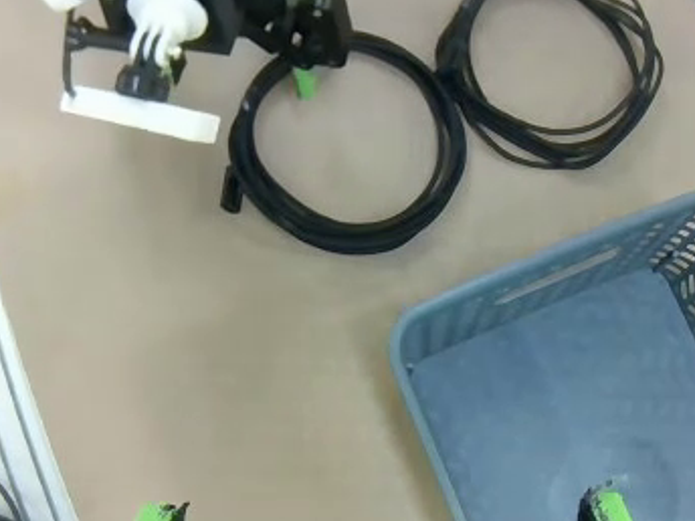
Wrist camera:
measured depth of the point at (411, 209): 49.0 centimetres
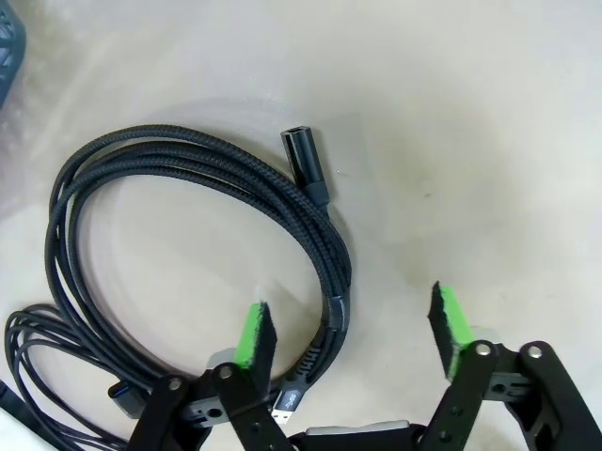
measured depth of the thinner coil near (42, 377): 23.1 centimetres
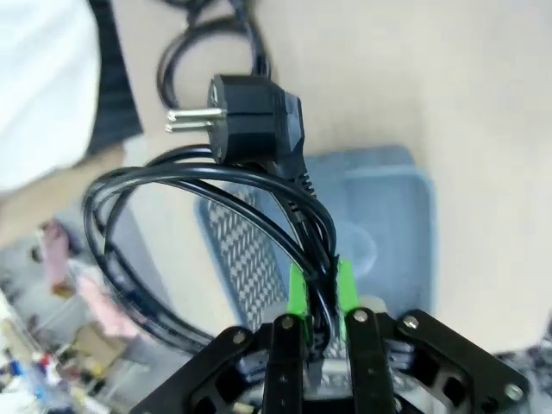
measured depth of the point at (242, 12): 29.4 centimetres
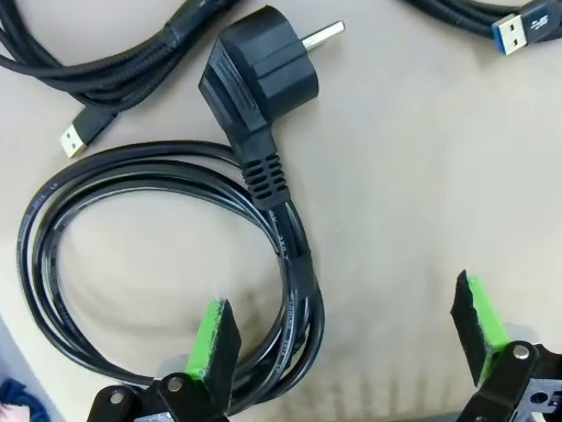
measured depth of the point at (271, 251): 18.6 centimetres
